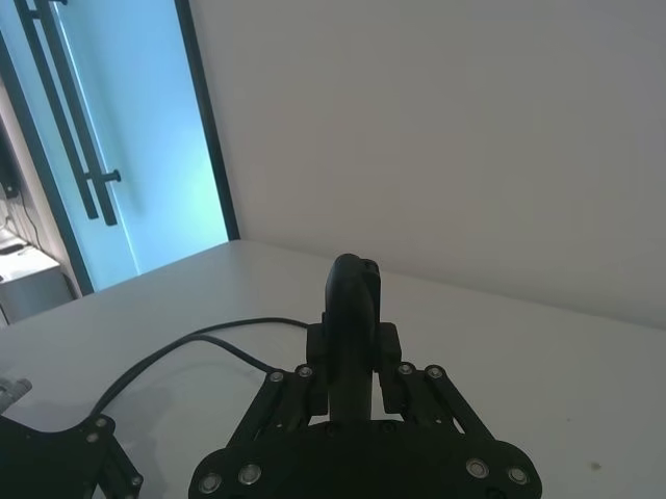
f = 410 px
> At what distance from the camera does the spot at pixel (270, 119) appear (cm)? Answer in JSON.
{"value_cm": 65.1}
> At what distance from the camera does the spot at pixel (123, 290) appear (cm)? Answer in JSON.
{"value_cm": 57.7}
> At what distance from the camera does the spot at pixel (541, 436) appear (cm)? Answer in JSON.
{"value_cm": 28.6}
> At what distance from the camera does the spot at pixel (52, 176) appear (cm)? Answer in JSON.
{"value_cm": 148.4}
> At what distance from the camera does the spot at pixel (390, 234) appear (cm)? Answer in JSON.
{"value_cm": 57.0}
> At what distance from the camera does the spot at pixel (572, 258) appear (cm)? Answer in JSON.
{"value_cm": 42.3}
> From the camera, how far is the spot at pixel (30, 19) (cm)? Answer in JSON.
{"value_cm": 112.6}
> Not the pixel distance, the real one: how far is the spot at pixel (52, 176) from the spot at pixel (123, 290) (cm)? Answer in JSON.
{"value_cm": 121.3}
